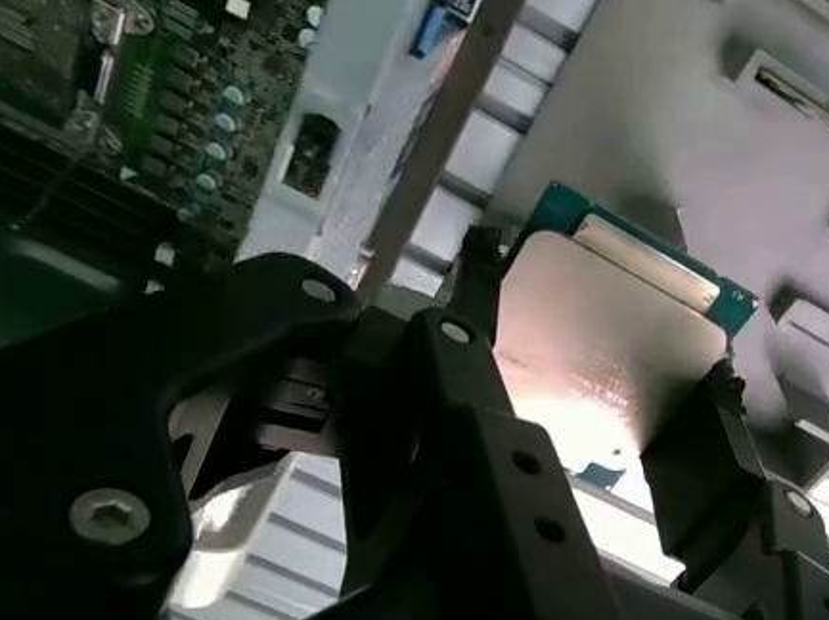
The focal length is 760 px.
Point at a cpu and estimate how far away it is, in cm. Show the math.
Pixel: (613, 322)
Edges: (518, 244), (680, 401)
Size in pixels = sqrt((680 - 518)^2 + (401 - 244)^2) = 226 px
Physical size: about 4.3 cm
Depth = focal length * physical size / size in pixels = 760 * 4.3 / 226 = 14.5 cm
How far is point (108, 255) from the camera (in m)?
0.36
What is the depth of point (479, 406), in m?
0.10
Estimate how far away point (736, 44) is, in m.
0.31
